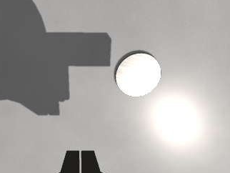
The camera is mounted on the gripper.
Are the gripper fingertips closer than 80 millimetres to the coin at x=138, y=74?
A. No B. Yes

B

